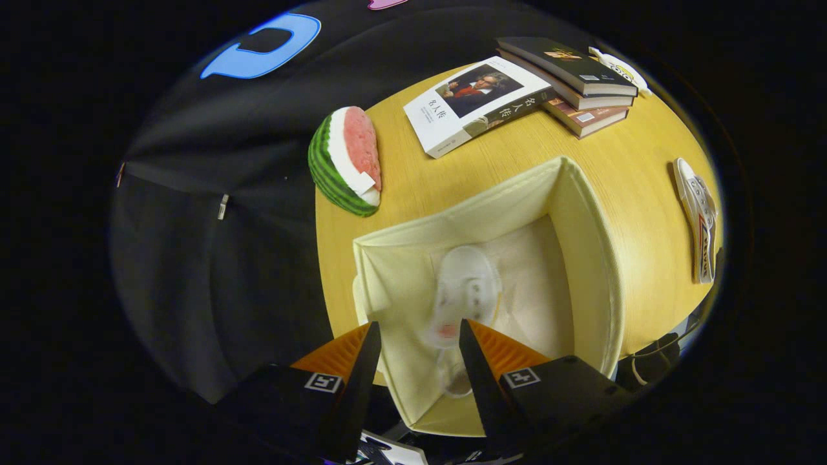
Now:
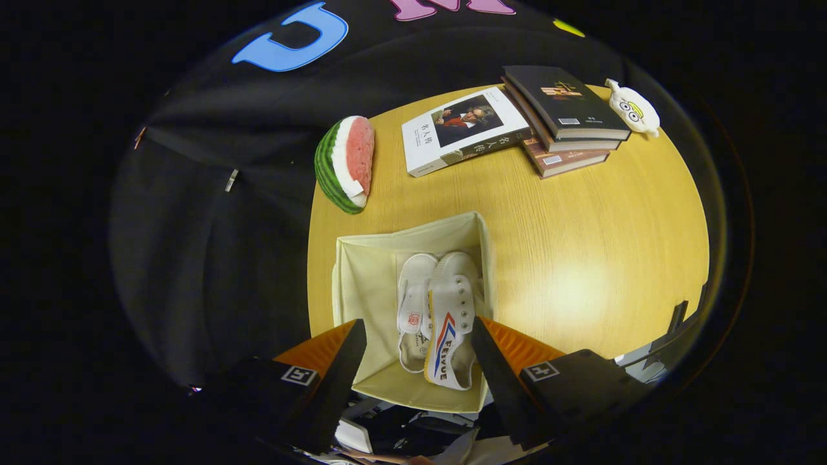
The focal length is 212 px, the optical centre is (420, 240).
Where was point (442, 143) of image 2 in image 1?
[459, 114]
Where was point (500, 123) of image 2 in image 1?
[519, 85]
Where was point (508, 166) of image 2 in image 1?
[539, 130]
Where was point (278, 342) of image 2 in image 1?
hidden
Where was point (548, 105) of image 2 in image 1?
[562, 64]
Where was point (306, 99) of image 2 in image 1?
[287, 104]
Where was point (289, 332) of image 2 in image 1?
hidden
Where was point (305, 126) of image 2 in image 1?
[291, 135]
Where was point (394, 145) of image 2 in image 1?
[399, 131]
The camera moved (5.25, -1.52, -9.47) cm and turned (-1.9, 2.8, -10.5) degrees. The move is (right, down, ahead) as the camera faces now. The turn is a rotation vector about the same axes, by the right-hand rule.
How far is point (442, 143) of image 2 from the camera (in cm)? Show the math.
Match in image 1: (459, 114)
Lens distortion: too large to triangulate
Depth ≈ 37.8 cm
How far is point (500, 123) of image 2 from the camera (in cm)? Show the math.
Match in image 1: (519, 85)
Lens distortion: too large to triangulate
Depth ≈ 31.2 cm
